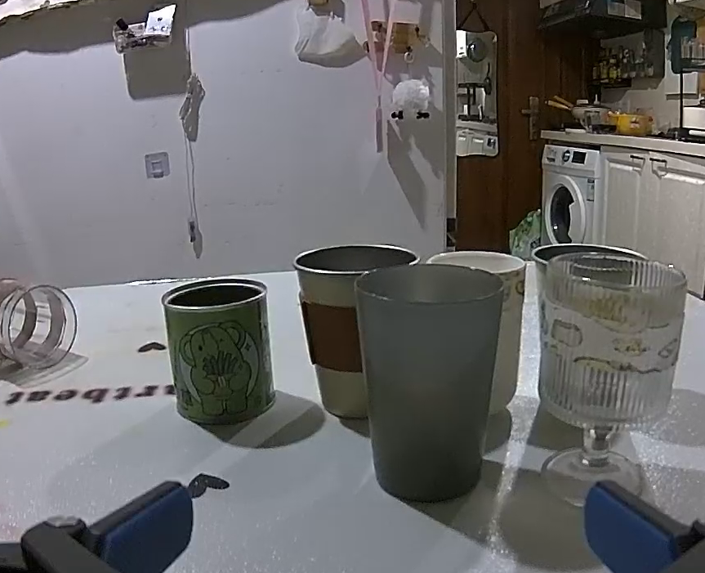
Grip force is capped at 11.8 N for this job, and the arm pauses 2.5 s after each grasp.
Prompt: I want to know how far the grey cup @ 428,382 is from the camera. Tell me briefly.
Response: Close to 280 mm.

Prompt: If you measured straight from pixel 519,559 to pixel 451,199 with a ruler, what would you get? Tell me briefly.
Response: Roughly 1198 mm.

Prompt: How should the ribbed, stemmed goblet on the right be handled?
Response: Gently, keeping it upright

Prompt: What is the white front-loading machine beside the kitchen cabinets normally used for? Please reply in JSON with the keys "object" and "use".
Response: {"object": "washing machine", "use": "washing clothes and other laundry"}

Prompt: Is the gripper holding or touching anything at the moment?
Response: No, nothing

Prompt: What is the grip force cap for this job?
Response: 11.8 N

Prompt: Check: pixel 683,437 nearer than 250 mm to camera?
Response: No.

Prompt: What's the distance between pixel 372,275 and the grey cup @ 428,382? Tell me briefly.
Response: Somewhere around 69 mm.

